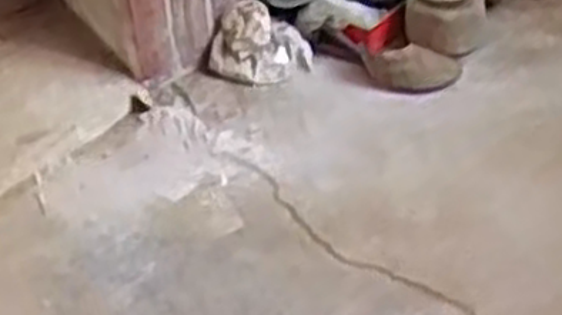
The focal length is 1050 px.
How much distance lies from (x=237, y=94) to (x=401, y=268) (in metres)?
0.44

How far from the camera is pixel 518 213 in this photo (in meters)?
1.38

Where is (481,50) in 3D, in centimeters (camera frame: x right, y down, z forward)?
(33.0, -17.6, 169.9)

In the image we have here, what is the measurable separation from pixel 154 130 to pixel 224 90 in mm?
137

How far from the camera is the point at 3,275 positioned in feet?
4.28

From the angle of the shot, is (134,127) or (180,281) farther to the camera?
(134,127)

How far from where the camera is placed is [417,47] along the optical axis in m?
1.64

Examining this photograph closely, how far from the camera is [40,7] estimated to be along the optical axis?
5.411ft

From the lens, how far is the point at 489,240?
1.34m

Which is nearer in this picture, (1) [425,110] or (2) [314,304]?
(2) [314,304]

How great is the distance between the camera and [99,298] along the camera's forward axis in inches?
50.55

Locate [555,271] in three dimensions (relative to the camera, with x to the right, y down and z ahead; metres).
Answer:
(0.343, 0.143, 1.286)

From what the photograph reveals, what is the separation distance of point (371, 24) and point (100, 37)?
0.42m

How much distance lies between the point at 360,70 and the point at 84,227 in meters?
0.52

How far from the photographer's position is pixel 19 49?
1596mm

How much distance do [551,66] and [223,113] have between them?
20.76 inches

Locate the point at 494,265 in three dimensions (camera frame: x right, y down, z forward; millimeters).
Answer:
(268, 137, 1301)

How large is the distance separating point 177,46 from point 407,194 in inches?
17.11

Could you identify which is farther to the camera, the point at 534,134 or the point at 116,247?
the point at 534,134

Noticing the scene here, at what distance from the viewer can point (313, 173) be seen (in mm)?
1475

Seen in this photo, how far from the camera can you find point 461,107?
5.260ft
